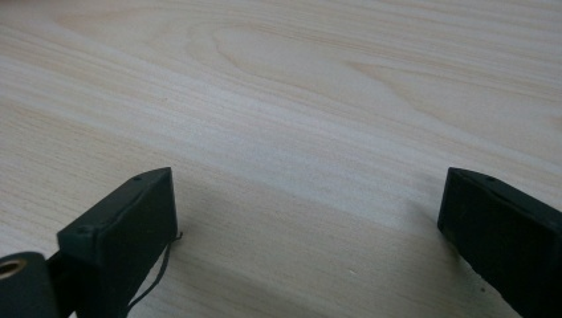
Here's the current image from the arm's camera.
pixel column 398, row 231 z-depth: 0.098 m
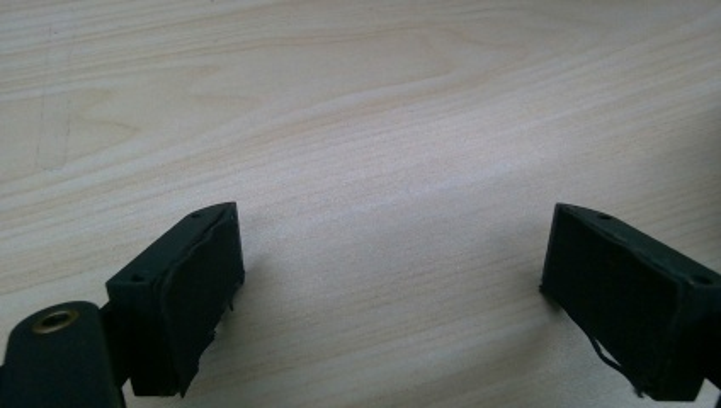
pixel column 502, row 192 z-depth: 0.112 m
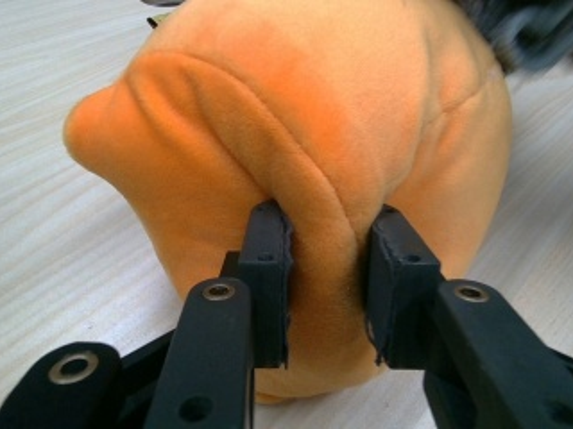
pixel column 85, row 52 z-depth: 0.257 m
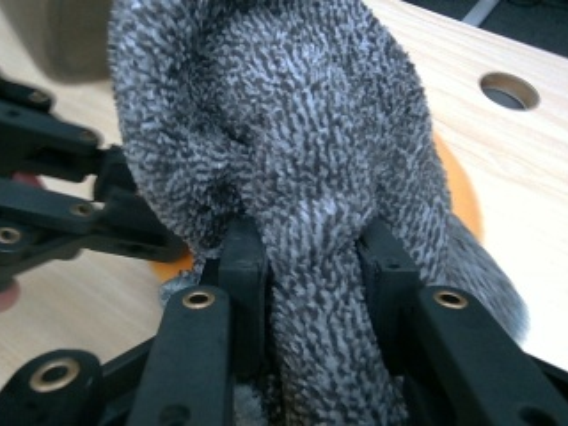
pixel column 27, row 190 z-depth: 0.108 m
